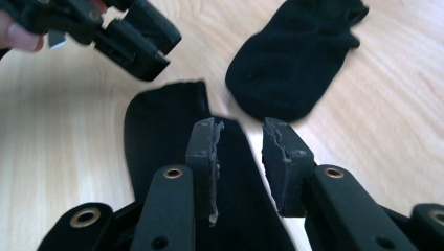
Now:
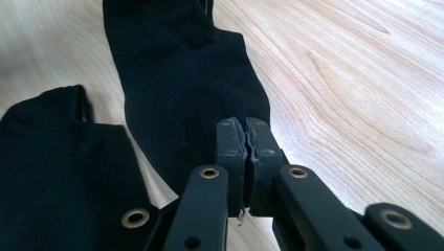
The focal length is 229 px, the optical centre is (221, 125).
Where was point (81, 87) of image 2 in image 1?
[203, 82]
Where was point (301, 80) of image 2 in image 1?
[413, 98]
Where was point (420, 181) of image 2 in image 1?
out of view
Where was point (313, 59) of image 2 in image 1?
[426, 79]
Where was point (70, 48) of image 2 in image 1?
[180, 49]
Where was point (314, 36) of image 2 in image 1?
[425, 58]
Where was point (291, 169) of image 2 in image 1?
on the gripper
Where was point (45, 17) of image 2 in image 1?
hidden
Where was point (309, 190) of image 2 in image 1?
on the gripper
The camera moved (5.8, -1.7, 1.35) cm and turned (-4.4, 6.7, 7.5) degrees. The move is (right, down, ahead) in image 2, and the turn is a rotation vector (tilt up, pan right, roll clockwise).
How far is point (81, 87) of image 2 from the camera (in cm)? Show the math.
In image 1: (203, 82)
Lens distortion: small
Corrected for the turn = (203, 82) rotated by (4.4, -6.7, -7.5) degrees = (168, 67)
Shift in x = 168 − 81 = 87 px
Pixels from centre = 168 − 221 = -53 px
Depth = (focal length × move right − pixels from centre × move ahead) / shift = (229 × 5.8 − (-53) × 1.35) / 87 = (1328.2 − (-71.55)) / 87 = 1399.75 / 87 = 16.1 cm
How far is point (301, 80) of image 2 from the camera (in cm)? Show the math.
In image 1: (413, 98)
Lens distortion: small
Corrected for the turn = (413, 98) rotated by (4.4, -6.7, -7.5) degrees = (368, 61)
Shift in x = 368 − 301 = 67 px
Pixels from centre = 368 − 221 = 147 px
Depth = (focal length × move right − pixels from centre × move ahead) / shift = (229 × 5.8 − 147 × 1.35) / 67 = (1328.2 − 198.45) / 67 = 1129.75 / 67 = 16.9 cm
